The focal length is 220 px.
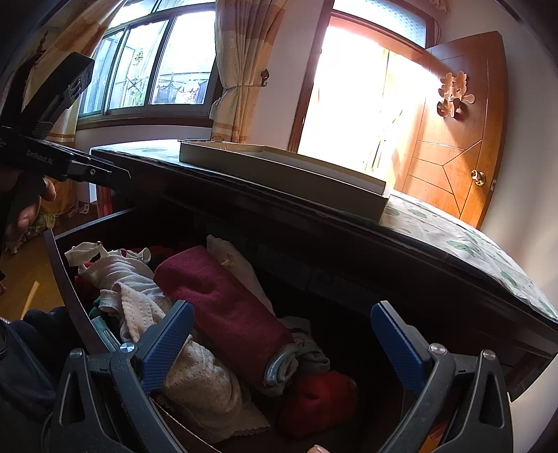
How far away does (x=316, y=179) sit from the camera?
0.203 meters

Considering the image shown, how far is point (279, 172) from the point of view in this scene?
0.716 feet

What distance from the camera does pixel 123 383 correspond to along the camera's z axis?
0.040m

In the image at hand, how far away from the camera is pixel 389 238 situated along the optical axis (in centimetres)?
17.5

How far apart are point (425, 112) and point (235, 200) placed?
1.395 metres

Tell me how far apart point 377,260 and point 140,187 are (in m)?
0.350

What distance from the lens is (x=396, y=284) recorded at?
0.175 m

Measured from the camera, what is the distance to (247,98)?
1.020 meters

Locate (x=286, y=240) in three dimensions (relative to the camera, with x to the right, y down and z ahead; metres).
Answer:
(0.005, -0.001, 0.207)

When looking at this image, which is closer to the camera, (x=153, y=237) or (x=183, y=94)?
(x=153, y=237)

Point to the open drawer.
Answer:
(66,279)

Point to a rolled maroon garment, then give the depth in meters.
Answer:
(226, 306), 0.151 meters

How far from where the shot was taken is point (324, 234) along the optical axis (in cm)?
18.9

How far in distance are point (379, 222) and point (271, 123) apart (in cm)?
118.9

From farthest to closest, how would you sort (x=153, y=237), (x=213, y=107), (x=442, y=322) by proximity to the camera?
1. (x=213, y=107)
2. (x=153, y=237)
3. (x=442, y=322)

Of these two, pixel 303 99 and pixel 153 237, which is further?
pixel 303 99

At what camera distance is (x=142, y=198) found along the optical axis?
330 millimetres

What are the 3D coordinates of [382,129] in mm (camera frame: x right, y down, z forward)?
(731, -815, 1280)

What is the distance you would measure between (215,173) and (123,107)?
68.15 inches
